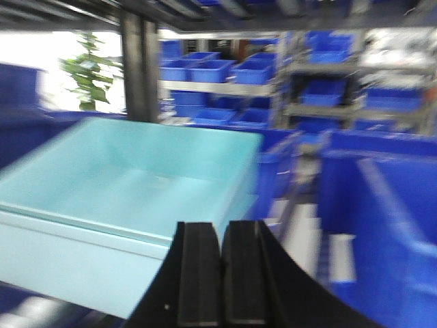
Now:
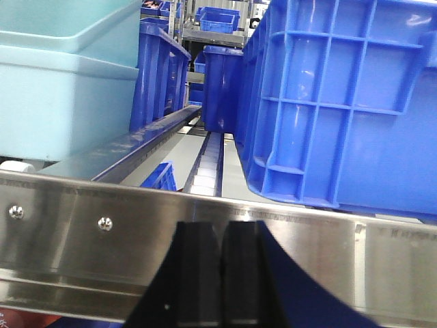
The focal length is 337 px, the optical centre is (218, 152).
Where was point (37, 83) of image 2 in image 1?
hidden
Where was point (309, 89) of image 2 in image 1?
out of view
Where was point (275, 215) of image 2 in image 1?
out of view
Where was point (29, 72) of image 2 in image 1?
hidden
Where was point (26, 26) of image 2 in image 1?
[165, 158]
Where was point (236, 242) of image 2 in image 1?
on the gripper
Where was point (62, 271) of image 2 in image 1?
out of view
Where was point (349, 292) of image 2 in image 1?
out of view
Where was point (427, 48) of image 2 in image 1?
out of view
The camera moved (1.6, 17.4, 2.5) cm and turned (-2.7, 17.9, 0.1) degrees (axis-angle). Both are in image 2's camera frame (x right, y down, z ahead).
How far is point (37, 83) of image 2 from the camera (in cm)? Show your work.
In image 1: hidden, so can't triangulate
Depth by eye: about 30.8 cm
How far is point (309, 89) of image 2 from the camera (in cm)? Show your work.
In image 1: out of view, so can't triangulate
Depth by eye: about 26.7 cm
